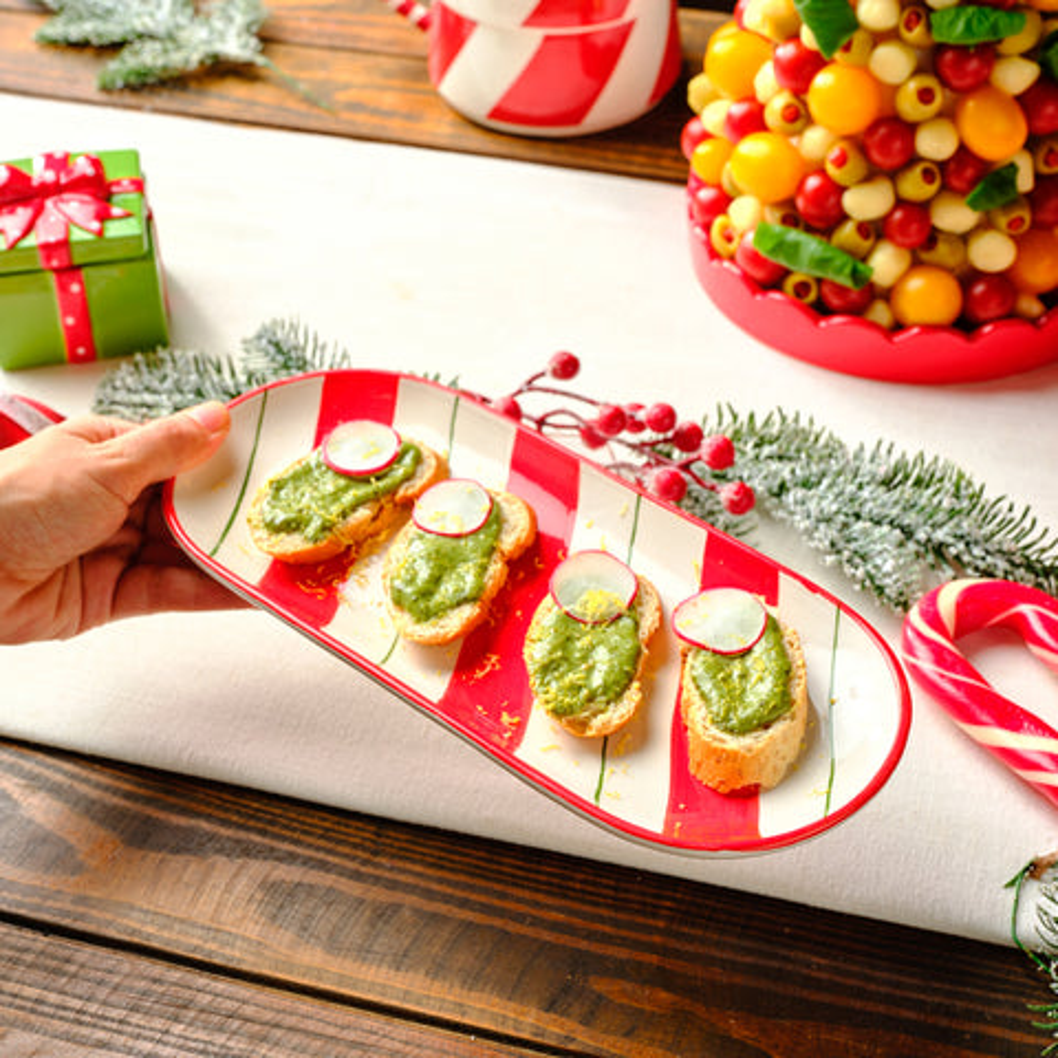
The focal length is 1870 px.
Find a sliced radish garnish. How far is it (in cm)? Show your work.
Pixel: (594, 587)
Opposite edges: (552, 583), (638, 591)
Apparent size = √((638 − 552)² + (591 − 583)²) = 86 px
True size ≈ 3.5 cm
Distance = focal length × true size ÷ apparent size = 1870 × 3.5 ÷ 86 = 76.1 cm
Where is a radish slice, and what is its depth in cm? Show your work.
Pixel: (721, 620)
Opposite edges: (673, 620), (765, 620)
Apparent size = 765 − 673 = 92 px
True size ≈ 3.7 cm
Distance = focal length × true size ÷ apparent size = 1870 × 3.7 ÷ 92 = 75.2 cm
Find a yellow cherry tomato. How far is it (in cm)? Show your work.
Pixel: (990, 124)
Opposite edges: (962, 95), (1017, 150)
Apparent size = √((1017 − 962)² + (150 − 95)²) = 78 px
True size ≈ 3.4 cm
Distance = focal length × true size ÷ apparent size = 1870 × 3.4 ÷ 78 = 81.5 cm
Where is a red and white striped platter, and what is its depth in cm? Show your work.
Pixel: (490, 655)
Opposite edges: (219, 457), (880, 781)
Apparent size = √((880 − 219)² + (781 − 457)²) = 736 px
True size ≈ 30.2 cm
Distance = focal length × true size ÷ apparent size = 1870 × 30.2 ÷ 736 = 76.7 cm
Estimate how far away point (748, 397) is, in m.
0.94
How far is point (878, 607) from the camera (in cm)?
83.2
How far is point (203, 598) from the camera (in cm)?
82.6
